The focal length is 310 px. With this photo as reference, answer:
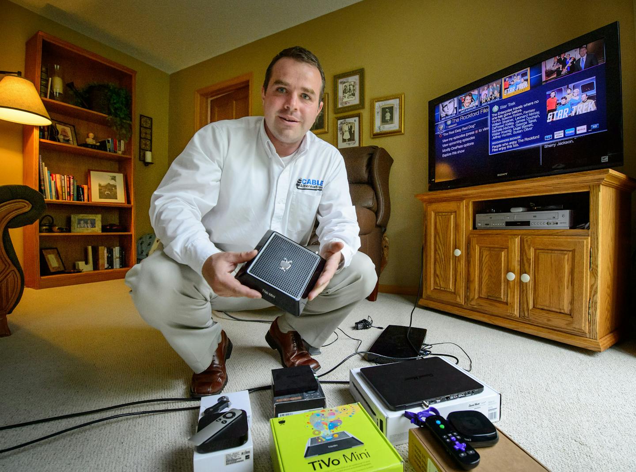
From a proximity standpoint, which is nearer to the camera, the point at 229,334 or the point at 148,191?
the point at 229,334

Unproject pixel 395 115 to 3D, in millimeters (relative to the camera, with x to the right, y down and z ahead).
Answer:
(613, -945, 2418)

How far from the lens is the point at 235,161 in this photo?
40.0 inches

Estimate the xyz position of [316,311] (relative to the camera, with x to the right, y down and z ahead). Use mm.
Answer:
(-5, 255, 1037)

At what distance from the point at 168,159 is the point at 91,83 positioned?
3.43 ft

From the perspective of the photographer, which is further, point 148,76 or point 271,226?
point 148,76

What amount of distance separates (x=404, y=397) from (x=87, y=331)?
1.42 metres

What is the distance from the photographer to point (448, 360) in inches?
43.3

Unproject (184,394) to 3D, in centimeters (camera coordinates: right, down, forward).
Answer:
(-37, 44, 85)

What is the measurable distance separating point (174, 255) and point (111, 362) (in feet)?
1.95

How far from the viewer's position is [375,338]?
1315mm

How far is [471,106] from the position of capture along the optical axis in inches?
68.2

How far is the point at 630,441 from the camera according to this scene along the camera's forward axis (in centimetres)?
67

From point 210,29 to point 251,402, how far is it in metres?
3.44

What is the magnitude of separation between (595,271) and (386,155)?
4.83 ft

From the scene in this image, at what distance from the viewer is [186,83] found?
12.2 ft

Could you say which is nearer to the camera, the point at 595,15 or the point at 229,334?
the point at 229,334

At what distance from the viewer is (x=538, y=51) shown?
186cm

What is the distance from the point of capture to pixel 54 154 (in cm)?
278

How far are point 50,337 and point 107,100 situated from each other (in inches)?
98.6

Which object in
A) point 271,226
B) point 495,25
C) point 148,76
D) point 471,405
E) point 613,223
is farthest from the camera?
point 148,76

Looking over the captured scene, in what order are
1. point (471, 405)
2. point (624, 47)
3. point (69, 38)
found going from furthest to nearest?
point (69, 38)
point (624, 47)
point (471, 405)

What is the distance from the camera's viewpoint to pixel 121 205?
2969 millimetres
